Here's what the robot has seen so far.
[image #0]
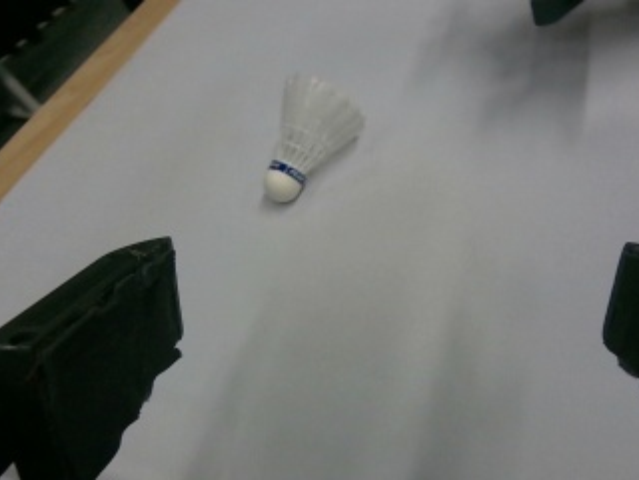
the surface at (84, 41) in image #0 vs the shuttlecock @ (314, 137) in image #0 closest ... the shuttlecock @ (314, 137) in image #0
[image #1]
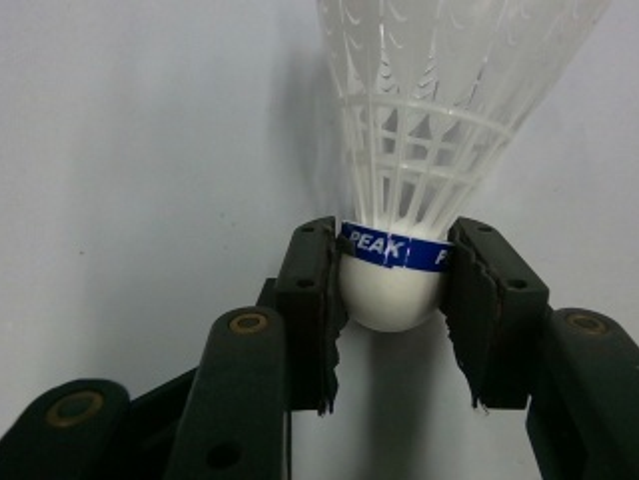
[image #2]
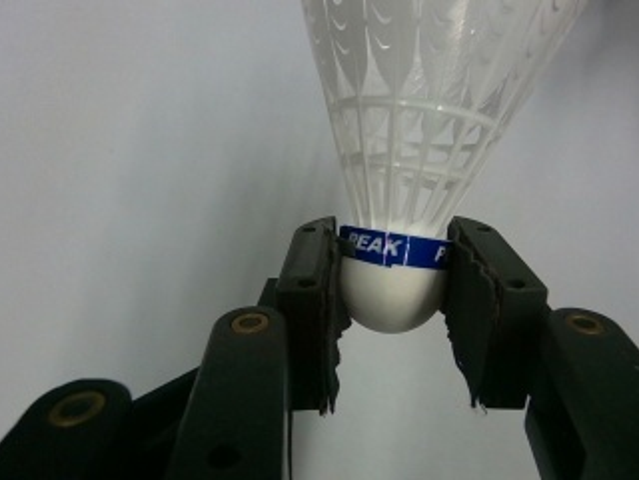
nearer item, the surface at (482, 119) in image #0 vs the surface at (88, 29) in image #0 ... the surface at (482, 119) in image #0
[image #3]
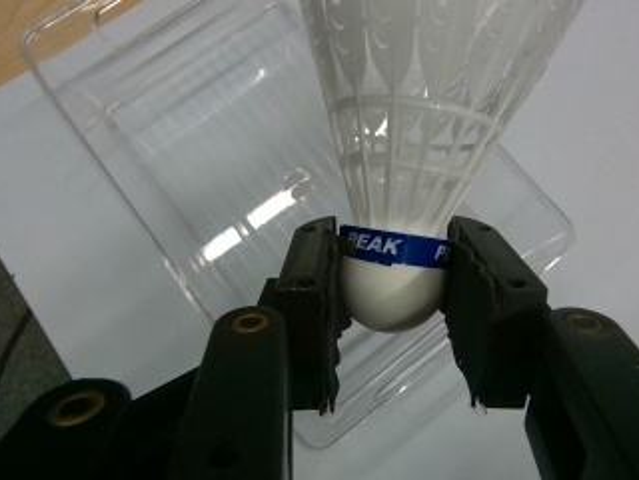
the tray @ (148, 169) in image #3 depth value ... 29.5cm
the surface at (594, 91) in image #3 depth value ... 28.6cm
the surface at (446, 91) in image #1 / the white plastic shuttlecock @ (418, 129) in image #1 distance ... 0.7cm
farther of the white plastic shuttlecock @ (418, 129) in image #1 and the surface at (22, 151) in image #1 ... the surface at (22, 151) in image #1
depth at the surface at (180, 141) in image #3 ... 29.8cm
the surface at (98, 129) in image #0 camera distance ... 41.2cm
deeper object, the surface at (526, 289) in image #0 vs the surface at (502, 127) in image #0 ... the surface at (502, 127) in image #0
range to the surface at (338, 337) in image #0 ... 23.9cm
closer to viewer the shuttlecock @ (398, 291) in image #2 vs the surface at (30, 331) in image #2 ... the shuttlecock @ (398, 291) in image #2
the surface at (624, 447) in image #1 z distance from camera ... 4.3cm
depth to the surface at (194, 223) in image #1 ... 12.4cm
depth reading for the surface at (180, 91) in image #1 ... 13.2cm
